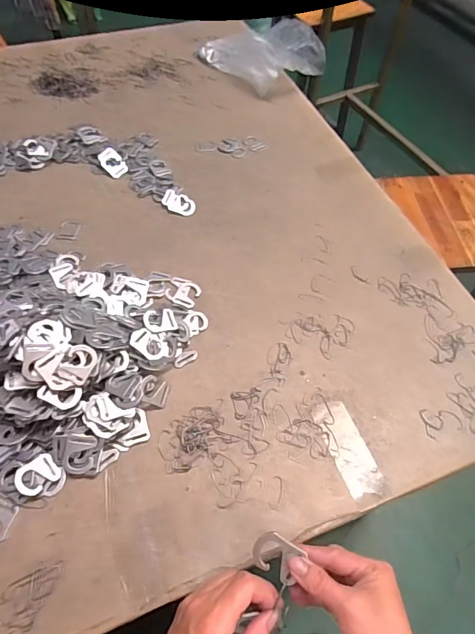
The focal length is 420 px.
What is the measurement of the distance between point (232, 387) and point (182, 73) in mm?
787

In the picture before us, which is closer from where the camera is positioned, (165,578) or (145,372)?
(165,578)

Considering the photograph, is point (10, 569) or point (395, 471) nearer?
point (10, 569)

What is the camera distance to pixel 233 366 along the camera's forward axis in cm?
58.1

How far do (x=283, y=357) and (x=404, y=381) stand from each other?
0.169 meters

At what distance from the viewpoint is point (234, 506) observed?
0.484 m

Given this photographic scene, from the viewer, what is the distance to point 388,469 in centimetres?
51.2

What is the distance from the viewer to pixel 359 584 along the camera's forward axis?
33.6 centimetres

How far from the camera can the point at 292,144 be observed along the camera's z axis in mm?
845

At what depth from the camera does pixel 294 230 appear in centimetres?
71.3

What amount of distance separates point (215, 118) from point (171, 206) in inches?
11.10

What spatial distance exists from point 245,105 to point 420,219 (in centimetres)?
47.7

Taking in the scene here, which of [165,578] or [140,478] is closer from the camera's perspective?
[165,578]

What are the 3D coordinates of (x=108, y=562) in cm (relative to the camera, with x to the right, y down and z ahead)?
(-13.7, 26.2, 44.6)

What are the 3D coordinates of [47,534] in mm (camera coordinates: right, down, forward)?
(-212, 242, 464)

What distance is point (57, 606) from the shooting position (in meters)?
0.428

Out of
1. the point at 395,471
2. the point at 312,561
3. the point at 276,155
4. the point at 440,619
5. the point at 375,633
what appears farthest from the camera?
the point at 440,619

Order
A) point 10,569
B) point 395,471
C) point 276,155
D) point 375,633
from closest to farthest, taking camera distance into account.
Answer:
point 375,633, point 10,569, point 395,471, point 276,155

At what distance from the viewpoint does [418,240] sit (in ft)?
2.341

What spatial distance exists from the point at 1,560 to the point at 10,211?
21.36 inches

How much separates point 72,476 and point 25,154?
596 mm

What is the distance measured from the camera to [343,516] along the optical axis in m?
0.481

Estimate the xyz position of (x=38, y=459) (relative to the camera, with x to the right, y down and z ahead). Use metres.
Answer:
(-0.234, 0.167, 0.491)
